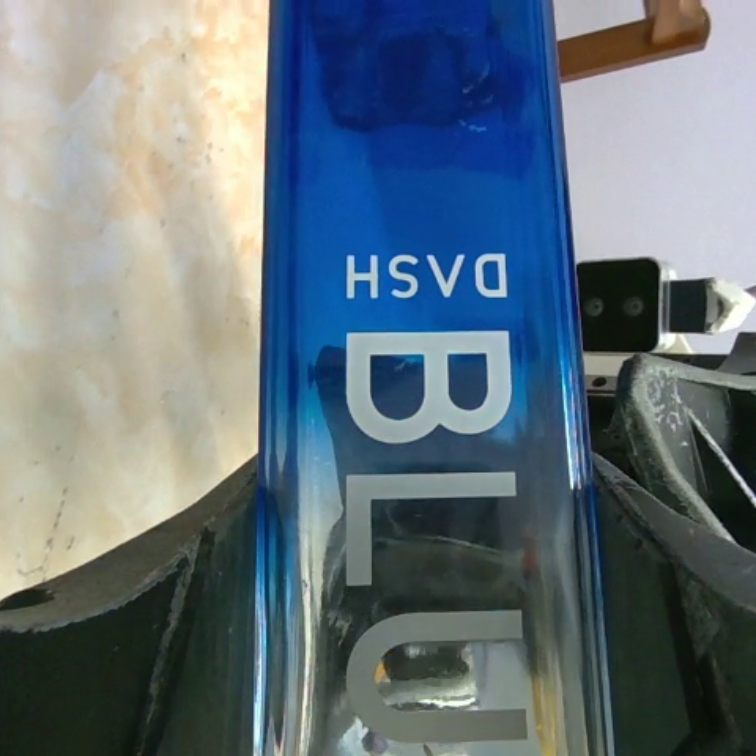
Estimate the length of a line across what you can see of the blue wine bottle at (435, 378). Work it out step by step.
True size: about 5.5 cm
Opposite edges: (262, 378), (580, 378)
Size in pixels = 580 - 262 = 318 px
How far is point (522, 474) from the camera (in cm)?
11.3
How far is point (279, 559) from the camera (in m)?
0.108
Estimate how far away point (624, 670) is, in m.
0.107
